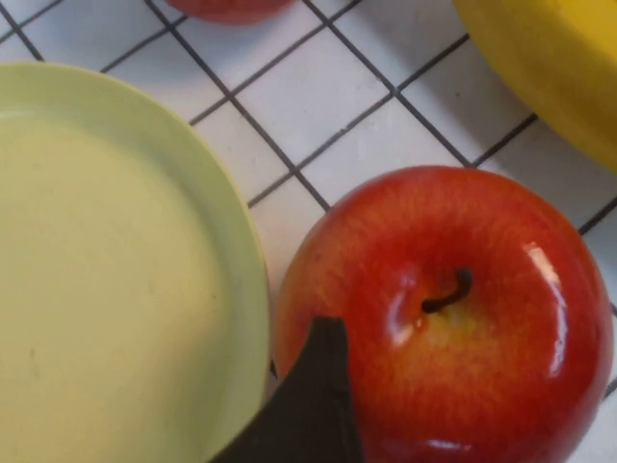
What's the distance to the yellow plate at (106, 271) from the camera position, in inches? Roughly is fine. 8 inches.
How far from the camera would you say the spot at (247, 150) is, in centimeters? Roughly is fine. 22 centimeters.
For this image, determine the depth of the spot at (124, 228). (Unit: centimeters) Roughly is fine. 21 centimeters.
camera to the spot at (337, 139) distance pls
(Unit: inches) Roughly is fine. 9 inches.
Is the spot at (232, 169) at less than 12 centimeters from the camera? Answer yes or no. No.
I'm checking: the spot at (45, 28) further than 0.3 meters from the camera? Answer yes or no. No.
